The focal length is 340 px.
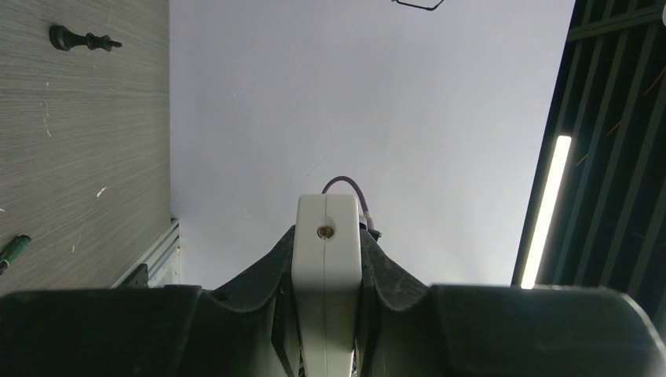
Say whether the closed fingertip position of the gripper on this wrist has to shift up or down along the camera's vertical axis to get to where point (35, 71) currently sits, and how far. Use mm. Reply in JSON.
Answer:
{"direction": "up", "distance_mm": 136}

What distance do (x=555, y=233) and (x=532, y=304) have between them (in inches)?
107.32

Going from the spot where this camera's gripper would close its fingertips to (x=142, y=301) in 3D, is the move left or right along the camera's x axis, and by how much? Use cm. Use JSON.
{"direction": "left", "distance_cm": 1.6}

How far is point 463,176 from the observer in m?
0.890

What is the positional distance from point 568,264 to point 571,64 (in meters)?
1.338

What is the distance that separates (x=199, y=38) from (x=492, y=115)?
0.714 metres

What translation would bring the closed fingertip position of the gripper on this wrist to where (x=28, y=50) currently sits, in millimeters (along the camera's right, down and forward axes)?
(-292, -153, 176)

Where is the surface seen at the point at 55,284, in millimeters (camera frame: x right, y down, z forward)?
(-318, 109, 384)

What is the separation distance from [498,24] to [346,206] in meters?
0.891

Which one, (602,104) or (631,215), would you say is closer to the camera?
(631,215)

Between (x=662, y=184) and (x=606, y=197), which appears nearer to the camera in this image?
(x=662, y=184)

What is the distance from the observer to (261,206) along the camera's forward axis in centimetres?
83.5

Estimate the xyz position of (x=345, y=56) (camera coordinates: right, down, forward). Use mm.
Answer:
(28, -304, 773)

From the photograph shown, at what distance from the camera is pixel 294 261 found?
0.093 m

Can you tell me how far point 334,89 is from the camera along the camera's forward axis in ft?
2.590

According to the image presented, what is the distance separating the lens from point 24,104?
32.6 centimetres

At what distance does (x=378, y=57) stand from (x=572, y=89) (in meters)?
2.139

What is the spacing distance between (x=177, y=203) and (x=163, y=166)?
0.404 feet

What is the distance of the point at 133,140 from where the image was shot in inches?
22.12

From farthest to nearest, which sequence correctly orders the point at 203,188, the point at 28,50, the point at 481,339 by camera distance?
the point at 203,188
the point at 28,50
the point at 481,339

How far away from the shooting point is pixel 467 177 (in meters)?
0.892

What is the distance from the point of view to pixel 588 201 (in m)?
2.102

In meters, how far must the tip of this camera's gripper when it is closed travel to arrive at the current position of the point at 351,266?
0.059

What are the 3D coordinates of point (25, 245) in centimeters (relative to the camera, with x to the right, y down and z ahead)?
(-29.8, 5.4, 32.5)

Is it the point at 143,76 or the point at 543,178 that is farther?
the point at 543,178

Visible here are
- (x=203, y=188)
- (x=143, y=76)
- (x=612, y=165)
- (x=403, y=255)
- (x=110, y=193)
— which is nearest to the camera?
(x=110, y=193)

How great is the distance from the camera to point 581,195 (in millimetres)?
2077
